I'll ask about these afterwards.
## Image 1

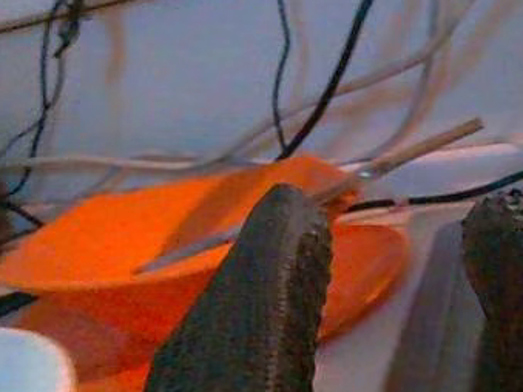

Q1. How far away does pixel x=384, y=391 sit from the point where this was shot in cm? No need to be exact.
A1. About 25cm.

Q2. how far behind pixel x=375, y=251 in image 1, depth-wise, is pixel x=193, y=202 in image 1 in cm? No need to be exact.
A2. About 8cm.

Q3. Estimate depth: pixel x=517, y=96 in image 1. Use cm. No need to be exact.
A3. About 41cm.

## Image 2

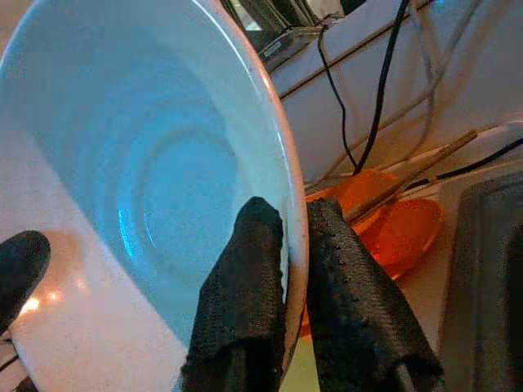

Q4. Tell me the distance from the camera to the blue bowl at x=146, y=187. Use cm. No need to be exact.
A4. About 16cm.

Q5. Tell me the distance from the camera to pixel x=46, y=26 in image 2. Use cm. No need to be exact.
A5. About 12cm.

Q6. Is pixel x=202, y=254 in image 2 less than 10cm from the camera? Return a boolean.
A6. False

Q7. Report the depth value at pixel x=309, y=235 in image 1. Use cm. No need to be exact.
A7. About 9cm.

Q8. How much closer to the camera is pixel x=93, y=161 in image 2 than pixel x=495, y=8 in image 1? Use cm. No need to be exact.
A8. 23cm.

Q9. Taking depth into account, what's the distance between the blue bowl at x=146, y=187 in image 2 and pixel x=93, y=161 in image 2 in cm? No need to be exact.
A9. About 3cm.

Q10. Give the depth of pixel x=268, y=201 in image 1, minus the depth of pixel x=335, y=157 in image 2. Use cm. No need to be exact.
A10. -37cm.

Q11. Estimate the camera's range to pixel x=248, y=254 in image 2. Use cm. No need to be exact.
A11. About 7cm.

